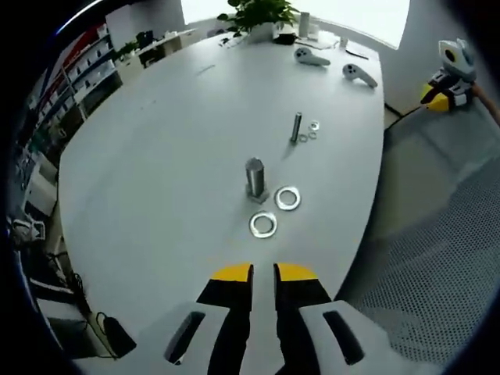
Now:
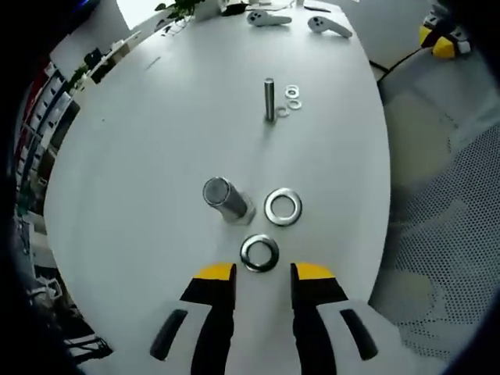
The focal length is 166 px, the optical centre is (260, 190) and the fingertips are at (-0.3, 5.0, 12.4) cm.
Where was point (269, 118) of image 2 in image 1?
[293, 139]
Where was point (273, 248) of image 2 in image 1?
[273, 224]
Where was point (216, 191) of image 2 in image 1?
[253, 165]
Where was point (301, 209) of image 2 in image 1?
[300, 204]
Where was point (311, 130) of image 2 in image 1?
[321, 155]
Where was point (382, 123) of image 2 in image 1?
[378, 165]
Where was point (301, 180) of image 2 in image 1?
[306, 186]
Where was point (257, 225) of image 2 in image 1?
[267, 204]
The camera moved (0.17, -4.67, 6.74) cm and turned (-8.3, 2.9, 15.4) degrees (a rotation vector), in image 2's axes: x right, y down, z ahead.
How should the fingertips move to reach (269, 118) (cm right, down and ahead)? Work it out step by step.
Match in image 1: (293, 139)
Lens distortion: small
Corrected for the turn = (293, 139) rotated by (8.3, -2.9, -15.4) degrees = (267, 106)
Disparity in y = 106 − 118 = -12 px
Pixels from centre = 106 − 190 = -84 px
Depth = (focal length × move down − pixels from centre × move ahead) / disparity = (166 × (-4.67) − (-84) × 6.74) / (-12) = (-775.22 − (-566.16)) / (-12) = -209.06 / (-12) = 17.4 cm
Right of the camera ≈ 1.0 cm
Down from the camera ≈ -8.1 cm
From the fingertips = (right, down, depth) − fingertips = (1.0, -8.1, 17.4) − (-0.3, 5.0, 12.4) = (1.3, -13.1, 5.0) cm
Is that point where the fingertips would close? no
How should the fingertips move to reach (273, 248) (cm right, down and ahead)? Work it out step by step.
Match in image 1: (273, 224)
Lens distortion: small
Corrected for the turn = (273, 224) rotated by (8.3, -2.9, -15.4) degrees = (270, 196)
Disparity in y = 196 − 248 = -52 px
Pixels from centre = 196 − 190 = 6 px
Depth = (focal length × move down − pixels from centre × move ahead) / disparity = (166 × (-4.67) − 6 × 6.74) / (-52) = (-775.22 − 40.44) / (-52) = -815.66 / (-52) = 15.7 cm
Right of the camera ≈ 1.2 cm
Down from the camera ≈ 5.8 cm
From the fingertips = (right, down, depth) − fingertips = (1.2, 5.8, 15.7) − (-0.3, 5.0, 12.4) = (1.5, 0.8, 3.3) cm
Is that point where the fingertips would close? no
